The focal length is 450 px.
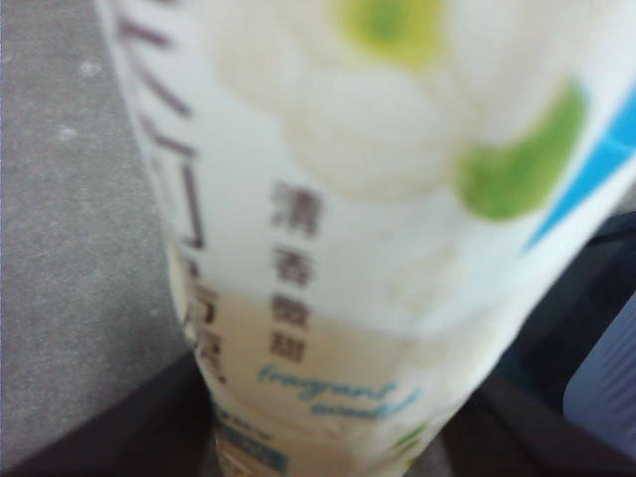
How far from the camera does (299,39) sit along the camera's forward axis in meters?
0.039

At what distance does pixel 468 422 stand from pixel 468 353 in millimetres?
37

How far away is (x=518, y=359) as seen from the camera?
0.190 metres

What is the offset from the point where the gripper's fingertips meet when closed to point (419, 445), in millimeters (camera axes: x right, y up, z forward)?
(17, -10, -36)

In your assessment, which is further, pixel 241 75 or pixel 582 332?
pixel 582 332

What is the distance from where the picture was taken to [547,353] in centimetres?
19.4

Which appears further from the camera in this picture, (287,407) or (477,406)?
(477,406)

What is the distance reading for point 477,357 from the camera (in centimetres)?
6.6

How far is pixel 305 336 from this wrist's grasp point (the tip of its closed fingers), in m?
0.073

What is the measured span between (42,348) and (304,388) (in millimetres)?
163

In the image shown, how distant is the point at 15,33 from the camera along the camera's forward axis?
0.335 m

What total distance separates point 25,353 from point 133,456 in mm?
133

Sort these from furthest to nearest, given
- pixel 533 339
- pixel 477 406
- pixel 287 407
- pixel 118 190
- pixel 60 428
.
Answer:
pixel 118 190
pixel 533 339
pixel 60 428
pixel 477 406
pixel 287 407

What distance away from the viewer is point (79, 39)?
13.26 inches

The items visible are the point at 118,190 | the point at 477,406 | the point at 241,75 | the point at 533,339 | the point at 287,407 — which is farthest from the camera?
the point at 118,190

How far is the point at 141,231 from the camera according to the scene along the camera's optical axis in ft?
0.731

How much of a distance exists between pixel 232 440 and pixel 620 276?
22.0 cm

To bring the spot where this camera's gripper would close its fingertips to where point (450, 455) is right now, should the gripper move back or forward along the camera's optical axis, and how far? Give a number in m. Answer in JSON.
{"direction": "back", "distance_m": 0.020}

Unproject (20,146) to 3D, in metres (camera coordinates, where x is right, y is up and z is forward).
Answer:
(-0.171, 0.052, 0.254)

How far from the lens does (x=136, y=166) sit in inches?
9.94

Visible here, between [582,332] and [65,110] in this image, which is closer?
[582,332]

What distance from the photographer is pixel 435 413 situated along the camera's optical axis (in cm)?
7.3

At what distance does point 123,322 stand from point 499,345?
0.164 meters

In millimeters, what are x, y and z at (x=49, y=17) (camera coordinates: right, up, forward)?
(-218, 175, 356)

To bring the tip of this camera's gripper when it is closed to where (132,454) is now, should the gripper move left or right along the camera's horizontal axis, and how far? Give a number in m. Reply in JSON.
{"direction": "left", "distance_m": 0.033}

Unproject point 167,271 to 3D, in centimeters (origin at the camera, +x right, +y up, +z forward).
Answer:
(-7.3, -1.5, 20.8)
